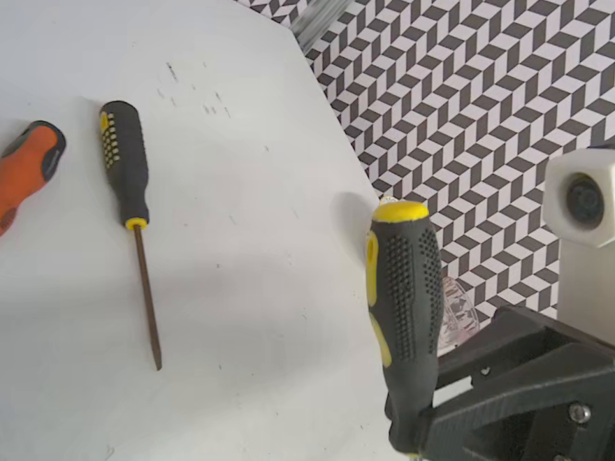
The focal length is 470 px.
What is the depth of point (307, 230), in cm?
52.6
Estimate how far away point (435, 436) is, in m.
0.171
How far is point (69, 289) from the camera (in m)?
0.284
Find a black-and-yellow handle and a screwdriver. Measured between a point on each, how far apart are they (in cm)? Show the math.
Black-and-yellow handle: at (401, 239), depth: about 15.2 cm
Screwdriver: at (121, 128), depth: about 34.3 cm
Difference in the image plane: about 20.2 cm
Depth difference = 34.3 - 15.2 = 19.1 cm
Distance = sqrt(difference in the image plane^2 + depth difference^2) = sqrt(20.2^2 + 19.1^2) = 27.8 cm
